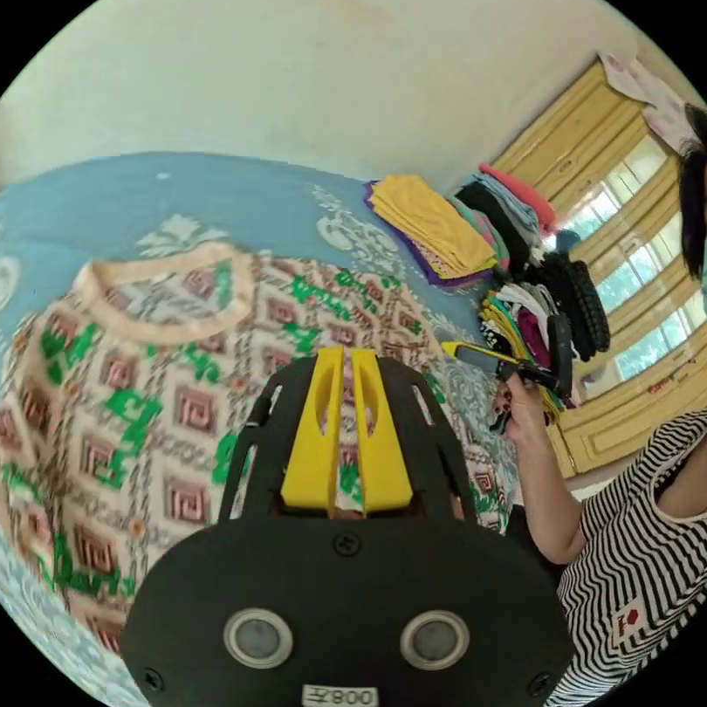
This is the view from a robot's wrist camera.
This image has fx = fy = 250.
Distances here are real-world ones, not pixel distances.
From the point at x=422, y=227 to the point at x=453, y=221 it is twenty-four centimetres.
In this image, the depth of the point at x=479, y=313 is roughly ninety-one centimetres.
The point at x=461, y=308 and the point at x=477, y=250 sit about thirty centimetres from each other.
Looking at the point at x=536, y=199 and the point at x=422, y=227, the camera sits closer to the point at x=422, y=227.
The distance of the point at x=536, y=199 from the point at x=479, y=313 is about eighty-seven centimetres.
